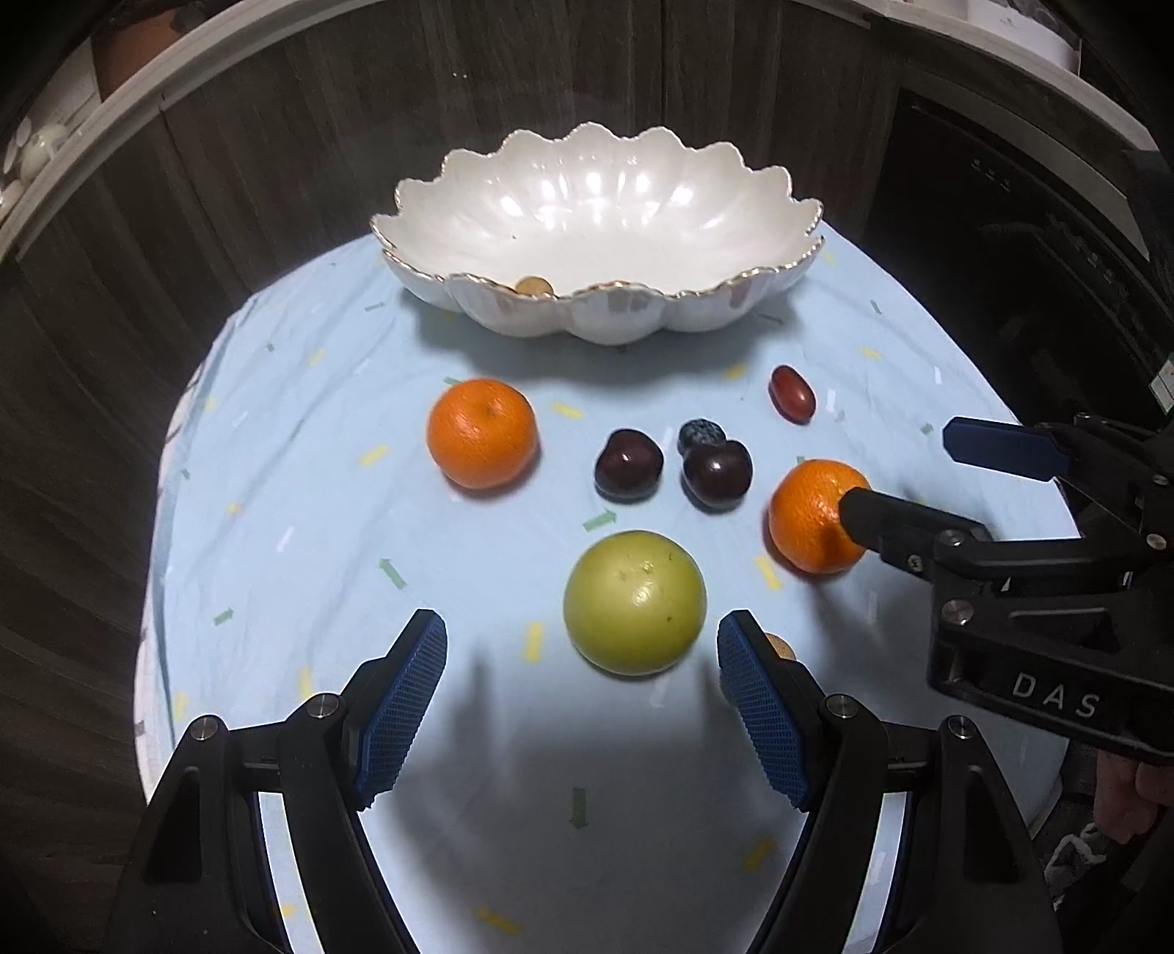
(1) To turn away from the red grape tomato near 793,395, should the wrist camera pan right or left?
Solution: left
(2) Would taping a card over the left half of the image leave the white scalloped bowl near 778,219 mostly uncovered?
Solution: yes
